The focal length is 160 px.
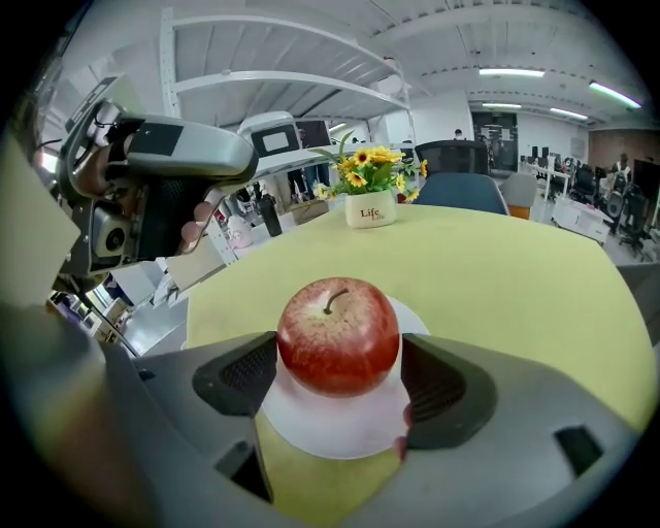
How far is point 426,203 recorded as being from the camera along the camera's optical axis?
0.589 m

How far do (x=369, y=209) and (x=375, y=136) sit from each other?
201.5cm

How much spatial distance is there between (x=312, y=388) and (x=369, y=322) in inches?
1.85

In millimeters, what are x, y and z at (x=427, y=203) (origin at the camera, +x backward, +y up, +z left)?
(-587, 237, -398)

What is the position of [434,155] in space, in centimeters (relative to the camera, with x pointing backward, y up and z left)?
(-77.5, 65.7, -63.5)

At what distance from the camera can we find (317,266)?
26.9cm

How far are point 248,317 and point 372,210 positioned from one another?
30.9 cm

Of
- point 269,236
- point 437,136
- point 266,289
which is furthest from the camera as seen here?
point 437,136

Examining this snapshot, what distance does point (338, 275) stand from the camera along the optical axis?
9.16 inches

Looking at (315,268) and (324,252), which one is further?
(324,252)

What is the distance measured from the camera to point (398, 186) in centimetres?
26.2

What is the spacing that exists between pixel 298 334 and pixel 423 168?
1.141 ft

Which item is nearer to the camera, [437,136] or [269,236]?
[269,236]

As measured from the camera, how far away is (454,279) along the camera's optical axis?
0.169 meters

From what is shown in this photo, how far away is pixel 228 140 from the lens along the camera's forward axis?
0.066m

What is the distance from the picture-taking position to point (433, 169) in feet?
2.858

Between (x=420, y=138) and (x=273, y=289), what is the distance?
19.372ft

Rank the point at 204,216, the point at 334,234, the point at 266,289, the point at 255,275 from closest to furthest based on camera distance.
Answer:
the point at 204,216
the point at 266,289
the point at 255,275
the point at 334,234

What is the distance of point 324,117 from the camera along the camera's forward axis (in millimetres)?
1192

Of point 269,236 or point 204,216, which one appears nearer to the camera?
point 204,216

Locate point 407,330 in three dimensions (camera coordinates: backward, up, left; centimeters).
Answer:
(-12.9, -6.6, -6.8)

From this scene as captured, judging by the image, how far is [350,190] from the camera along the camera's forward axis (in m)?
0.342

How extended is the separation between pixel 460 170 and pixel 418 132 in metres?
4.913
